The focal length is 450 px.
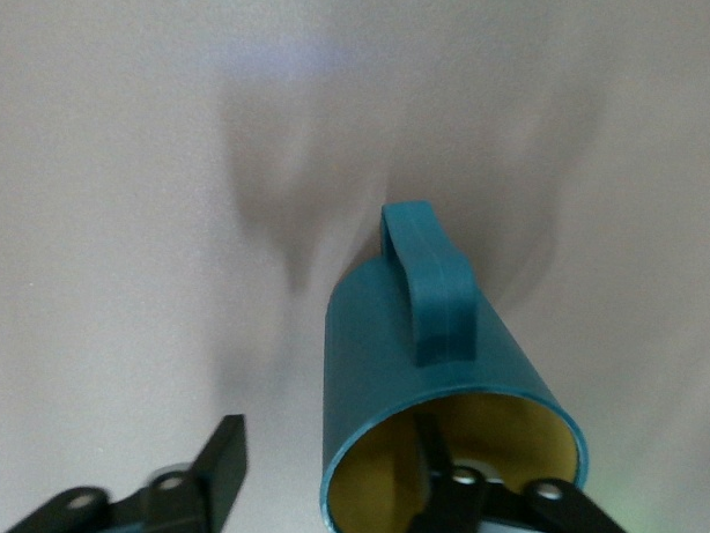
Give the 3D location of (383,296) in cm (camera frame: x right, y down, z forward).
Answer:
(1.0, 1.1, 16.0)

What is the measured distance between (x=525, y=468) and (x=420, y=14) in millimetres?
159

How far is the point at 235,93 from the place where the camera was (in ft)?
0.530

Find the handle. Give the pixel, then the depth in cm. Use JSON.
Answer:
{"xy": [433, 283], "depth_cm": 11.6}

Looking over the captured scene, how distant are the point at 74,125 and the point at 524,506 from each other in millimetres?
188

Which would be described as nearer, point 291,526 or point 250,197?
point 250,197

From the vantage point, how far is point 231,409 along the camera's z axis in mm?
222

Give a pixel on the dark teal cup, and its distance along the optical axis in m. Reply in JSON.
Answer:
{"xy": [391, 358], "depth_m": 0.130}

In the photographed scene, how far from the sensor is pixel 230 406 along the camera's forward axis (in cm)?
22.1

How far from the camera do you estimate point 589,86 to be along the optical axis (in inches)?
6.54

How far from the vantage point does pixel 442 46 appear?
15.8 cm

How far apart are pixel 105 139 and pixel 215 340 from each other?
3.70 inches

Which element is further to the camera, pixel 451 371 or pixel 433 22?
pixel 433 22

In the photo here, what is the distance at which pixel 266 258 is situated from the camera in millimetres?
190

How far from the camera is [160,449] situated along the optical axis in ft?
0.760

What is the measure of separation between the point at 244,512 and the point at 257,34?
0.246m

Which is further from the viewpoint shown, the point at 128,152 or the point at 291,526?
the point at 291,526

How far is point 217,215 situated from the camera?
0.181 metres

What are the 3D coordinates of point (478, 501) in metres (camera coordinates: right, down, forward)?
(0.028, 0.054, 0.102)
